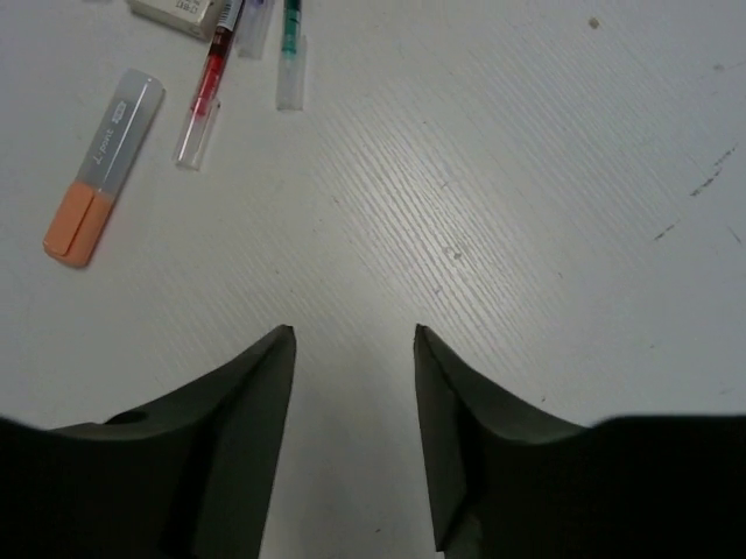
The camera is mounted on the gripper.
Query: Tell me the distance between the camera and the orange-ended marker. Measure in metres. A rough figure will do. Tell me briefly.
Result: Roughly 0.25 m from the viewpoint.
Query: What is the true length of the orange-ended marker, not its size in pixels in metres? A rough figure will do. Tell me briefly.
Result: Approximately 0.12 m.
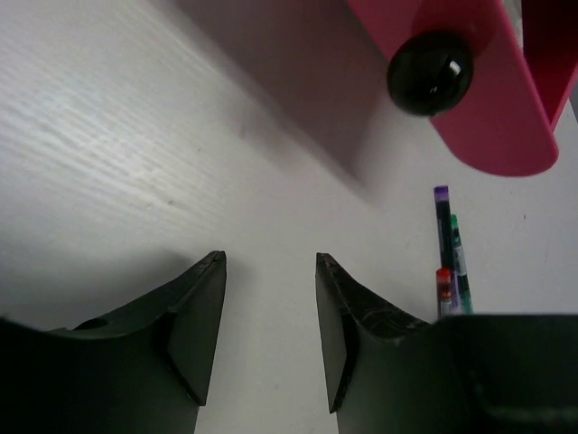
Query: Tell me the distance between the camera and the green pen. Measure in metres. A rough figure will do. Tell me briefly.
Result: Roughly 0.32 m from the viewpoint.
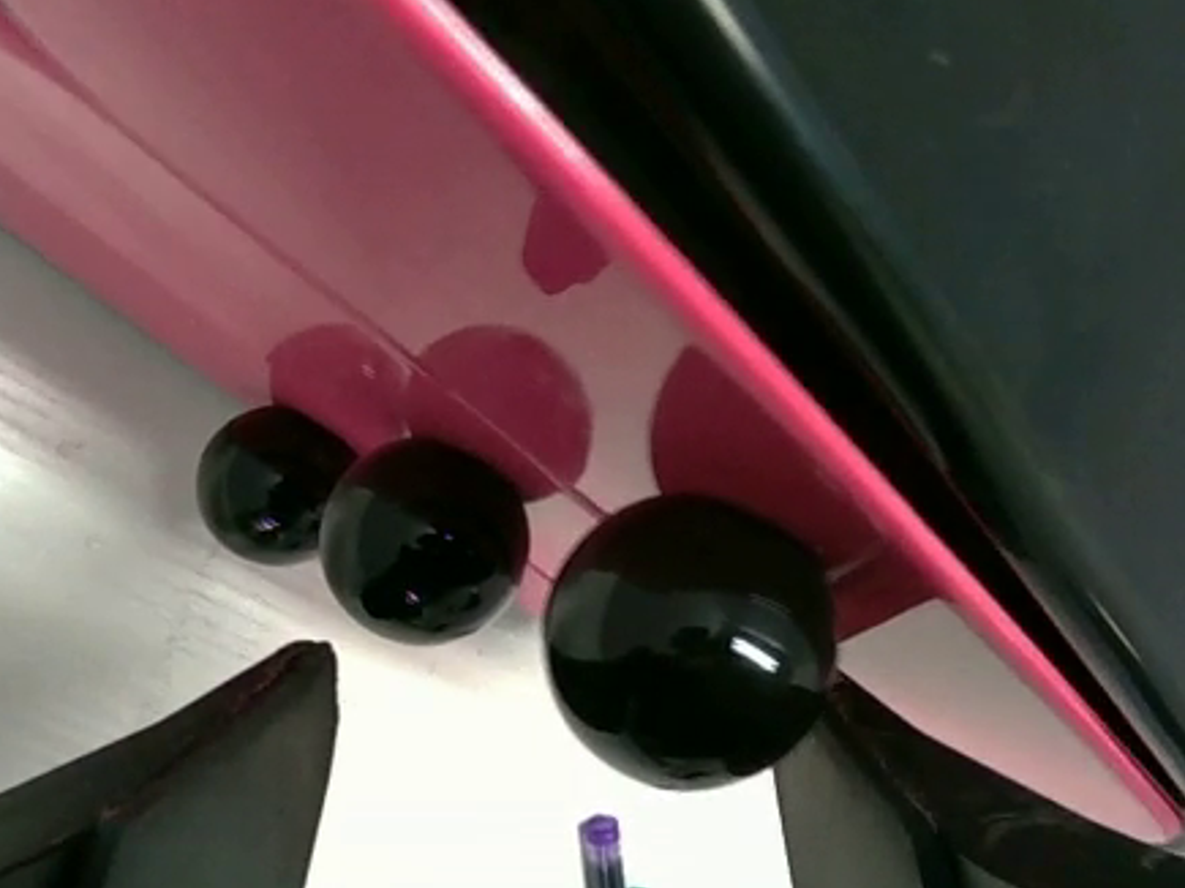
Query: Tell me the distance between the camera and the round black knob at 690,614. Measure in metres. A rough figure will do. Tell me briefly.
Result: Roughly 0.11 m from the viewpoint.
